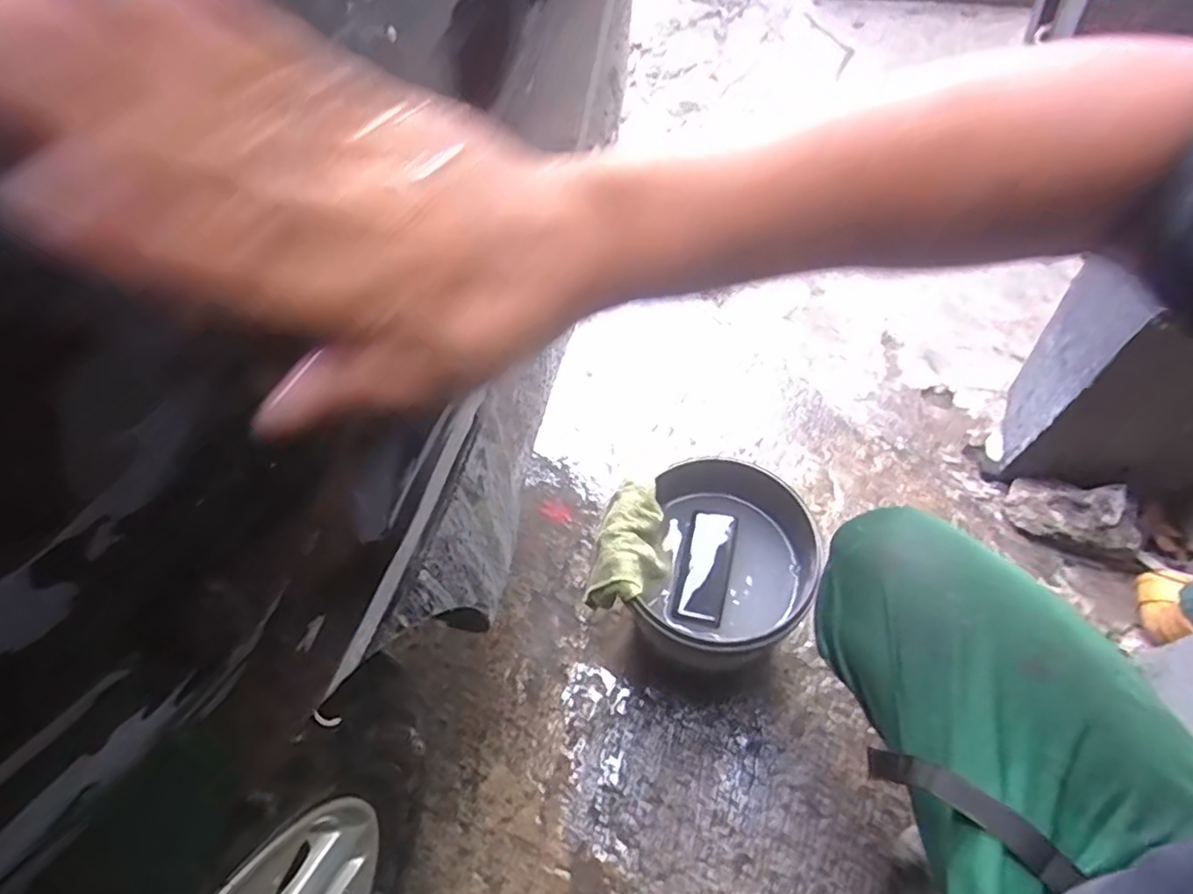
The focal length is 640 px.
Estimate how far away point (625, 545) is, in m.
0.71
